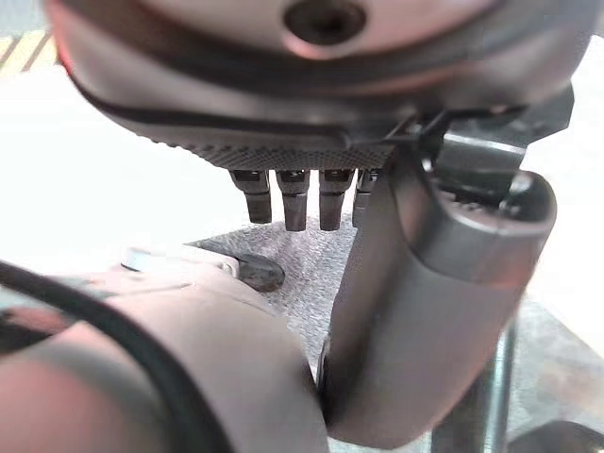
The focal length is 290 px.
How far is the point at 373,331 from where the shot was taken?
0.260 ft

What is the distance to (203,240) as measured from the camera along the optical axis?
581 mm

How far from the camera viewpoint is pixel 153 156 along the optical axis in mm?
570

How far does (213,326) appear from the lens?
0.308ft

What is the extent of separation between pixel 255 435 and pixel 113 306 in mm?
51

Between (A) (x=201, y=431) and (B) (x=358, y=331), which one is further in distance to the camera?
(B) (x=358, y=331)

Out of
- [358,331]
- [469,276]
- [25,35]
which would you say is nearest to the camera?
[469,276]

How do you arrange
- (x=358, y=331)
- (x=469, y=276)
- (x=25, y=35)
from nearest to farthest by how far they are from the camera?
(x=469, y=276) < (x=358, y=331) < (x=25, y=35)

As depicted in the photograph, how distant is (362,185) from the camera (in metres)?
0.140

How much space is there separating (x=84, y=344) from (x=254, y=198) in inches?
3.94

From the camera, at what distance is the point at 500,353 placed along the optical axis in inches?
4.36

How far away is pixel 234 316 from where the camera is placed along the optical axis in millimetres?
114

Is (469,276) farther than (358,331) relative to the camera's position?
No

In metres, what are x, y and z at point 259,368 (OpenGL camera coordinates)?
(-0.019, -0.043, -0.094)

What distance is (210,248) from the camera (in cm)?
56.7

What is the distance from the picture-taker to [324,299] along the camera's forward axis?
58.6 centimetres

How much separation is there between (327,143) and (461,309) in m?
0.049

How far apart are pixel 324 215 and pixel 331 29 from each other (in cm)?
13.8

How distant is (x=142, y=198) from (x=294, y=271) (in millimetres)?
334

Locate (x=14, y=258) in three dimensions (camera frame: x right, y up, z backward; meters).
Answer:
(-0.560, -0.034, -0.520)

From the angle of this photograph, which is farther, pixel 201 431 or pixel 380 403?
pixel 380 403

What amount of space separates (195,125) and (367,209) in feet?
0.154

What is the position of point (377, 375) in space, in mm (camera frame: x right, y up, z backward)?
(18, -40, -84)
